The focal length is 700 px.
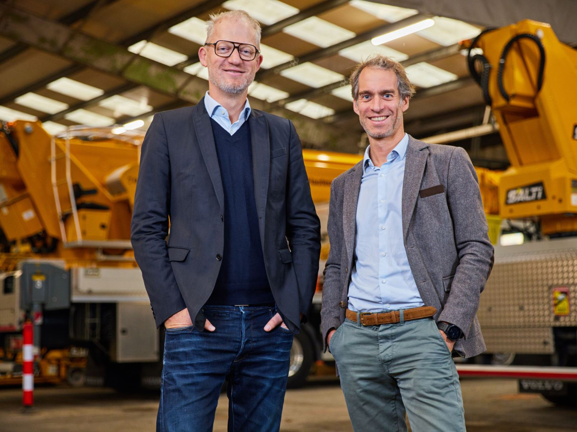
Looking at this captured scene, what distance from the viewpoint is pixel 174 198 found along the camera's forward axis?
2447mm

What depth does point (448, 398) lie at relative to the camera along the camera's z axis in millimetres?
2292

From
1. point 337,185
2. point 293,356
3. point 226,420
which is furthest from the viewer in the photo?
point 293,356

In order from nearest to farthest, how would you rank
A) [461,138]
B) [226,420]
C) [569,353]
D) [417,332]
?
[417,332], [569,353], [226,420], [461,138]

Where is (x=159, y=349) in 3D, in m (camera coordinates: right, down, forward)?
(-1.56, 1.63, 8.52)

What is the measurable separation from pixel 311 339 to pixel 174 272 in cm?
730

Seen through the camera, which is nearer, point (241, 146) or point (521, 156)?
point (241, 146)

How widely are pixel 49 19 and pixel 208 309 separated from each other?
1346 cm

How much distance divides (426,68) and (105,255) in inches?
392

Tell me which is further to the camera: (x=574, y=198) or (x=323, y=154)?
(x=323, y=154)

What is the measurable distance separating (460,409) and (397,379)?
0.23 metres

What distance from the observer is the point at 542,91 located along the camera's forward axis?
569cm

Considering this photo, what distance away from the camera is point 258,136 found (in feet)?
8.40

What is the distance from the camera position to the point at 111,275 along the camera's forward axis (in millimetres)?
8308

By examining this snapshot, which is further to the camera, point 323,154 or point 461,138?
point 461,138

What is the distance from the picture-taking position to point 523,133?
19.5 ft

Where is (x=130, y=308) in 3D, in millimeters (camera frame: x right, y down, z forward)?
(-1875, 1097, 8345)

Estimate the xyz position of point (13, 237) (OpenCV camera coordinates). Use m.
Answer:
(-3.72, 0.29, 9.49)

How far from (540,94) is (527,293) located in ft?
5.36

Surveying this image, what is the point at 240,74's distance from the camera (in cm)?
250

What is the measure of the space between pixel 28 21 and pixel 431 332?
43.8 feet

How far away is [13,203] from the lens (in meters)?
9.31

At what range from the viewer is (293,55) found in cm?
1622
